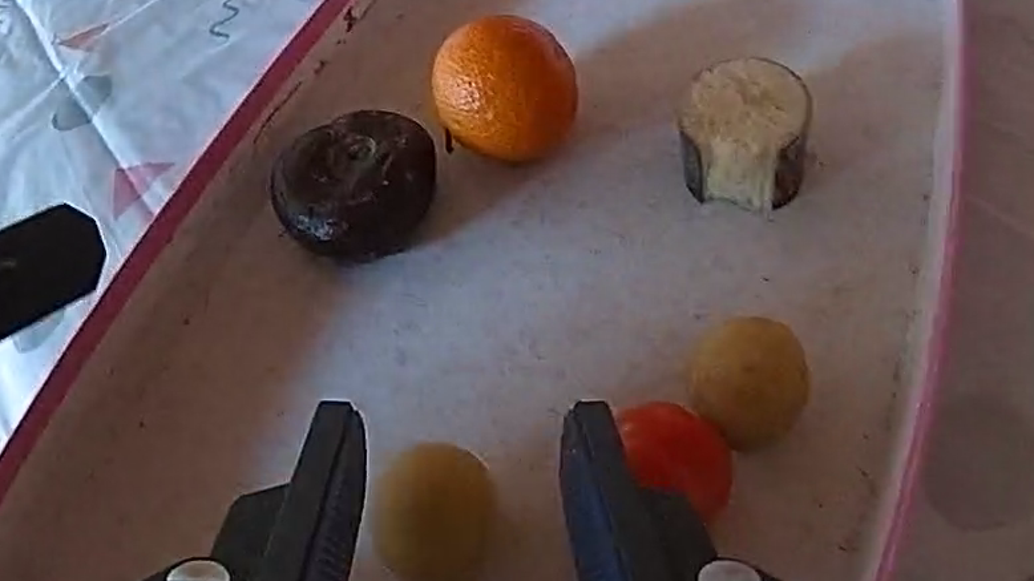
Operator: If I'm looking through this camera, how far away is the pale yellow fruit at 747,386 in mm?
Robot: 147 millimeters.
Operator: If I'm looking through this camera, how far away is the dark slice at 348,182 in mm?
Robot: 206 millimeters.
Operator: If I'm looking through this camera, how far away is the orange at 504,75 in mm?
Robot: 201 millimeters.
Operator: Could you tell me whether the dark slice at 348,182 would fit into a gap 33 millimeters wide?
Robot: No.
